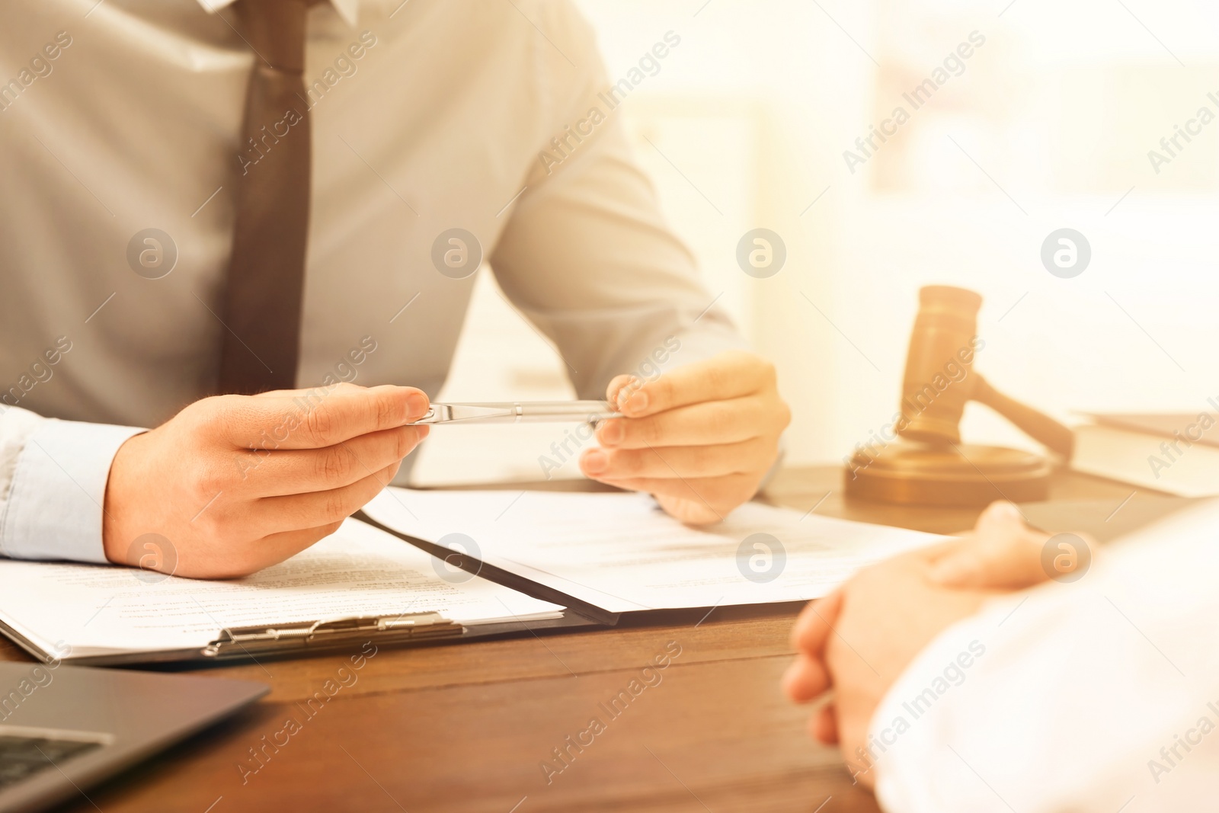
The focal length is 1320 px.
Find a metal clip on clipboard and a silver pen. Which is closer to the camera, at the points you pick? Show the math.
Metal clip on clipboard: at (332, 633), depth ~ 53.0 cm
Silver pen: at (522, 411), depth ~ 64.0 cm
Comparison: 53.0 < 64.0
Answer: metal clip on clipboard
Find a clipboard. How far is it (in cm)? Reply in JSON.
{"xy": [500, 574], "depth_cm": 63.2}
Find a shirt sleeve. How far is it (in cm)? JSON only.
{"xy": [600, 241], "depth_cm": 113.4}
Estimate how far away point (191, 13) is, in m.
0.910
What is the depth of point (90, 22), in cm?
87.6
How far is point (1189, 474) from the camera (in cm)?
94.5
